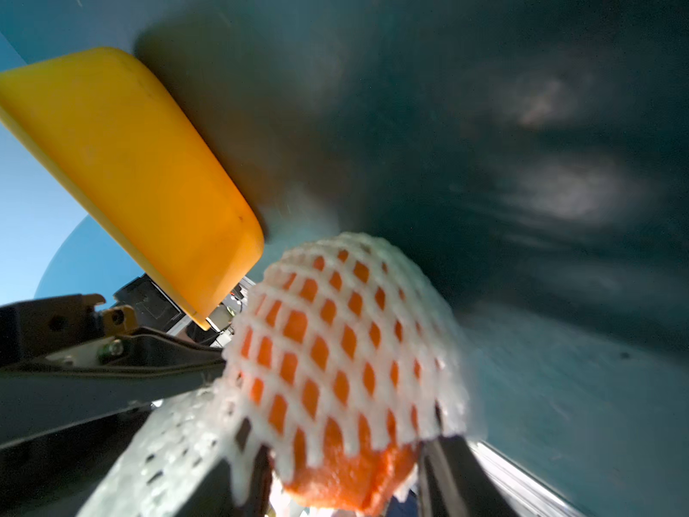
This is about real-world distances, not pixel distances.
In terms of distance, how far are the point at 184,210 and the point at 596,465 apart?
0.213 m

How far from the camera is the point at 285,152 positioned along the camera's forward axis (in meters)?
0.121

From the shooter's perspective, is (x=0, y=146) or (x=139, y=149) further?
(x=0, y=146)

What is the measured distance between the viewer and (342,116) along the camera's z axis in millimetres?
88

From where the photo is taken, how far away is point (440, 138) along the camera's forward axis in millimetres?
73

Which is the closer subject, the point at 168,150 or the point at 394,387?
the point at 394,387

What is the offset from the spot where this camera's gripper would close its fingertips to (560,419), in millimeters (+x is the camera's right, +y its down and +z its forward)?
(86, 13, 21)

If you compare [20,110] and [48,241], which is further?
[48,241]

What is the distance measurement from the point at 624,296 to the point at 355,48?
0.085 metres

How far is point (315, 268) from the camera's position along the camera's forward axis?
0.087 meters

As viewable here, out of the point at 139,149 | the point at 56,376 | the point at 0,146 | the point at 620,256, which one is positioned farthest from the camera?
the point at 0,146

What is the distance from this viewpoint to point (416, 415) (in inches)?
2.84

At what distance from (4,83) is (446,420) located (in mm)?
192

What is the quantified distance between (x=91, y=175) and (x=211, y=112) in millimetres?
59

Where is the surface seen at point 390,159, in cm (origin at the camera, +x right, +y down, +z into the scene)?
(1.4, -2.8, 8.7)

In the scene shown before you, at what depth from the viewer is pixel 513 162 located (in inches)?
2.58

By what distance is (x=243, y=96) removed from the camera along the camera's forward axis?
4.52 inches

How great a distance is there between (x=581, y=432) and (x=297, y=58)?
0.160 metres

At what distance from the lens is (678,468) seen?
0.313ft

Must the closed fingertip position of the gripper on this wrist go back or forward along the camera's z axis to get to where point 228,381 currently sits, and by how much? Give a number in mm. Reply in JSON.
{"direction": "back", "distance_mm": 20}

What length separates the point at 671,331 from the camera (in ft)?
0.224

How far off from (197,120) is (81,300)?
105mm

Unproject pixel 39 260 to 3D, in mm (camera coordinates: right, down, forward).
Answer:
(-626, 3, 578)

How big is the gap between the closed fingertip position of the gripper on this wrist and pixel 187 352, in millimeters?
90

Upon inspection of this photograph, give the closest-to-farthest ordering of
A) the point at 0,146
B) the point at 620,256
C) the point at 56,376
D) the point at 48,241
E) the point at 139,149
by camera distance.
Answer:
the point at 620,256 → the point at 56,376 → the point at 139,149 → the point at 0,146 → the point at 48,241

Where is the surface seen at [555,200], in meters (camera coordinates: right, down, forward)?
(0.047, -0.012, 0.065)

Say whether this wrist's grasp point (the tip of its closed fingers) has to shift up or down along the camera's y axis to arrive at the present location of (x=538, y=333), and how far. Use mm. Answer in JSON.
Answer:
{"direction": "up", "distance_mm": 24}
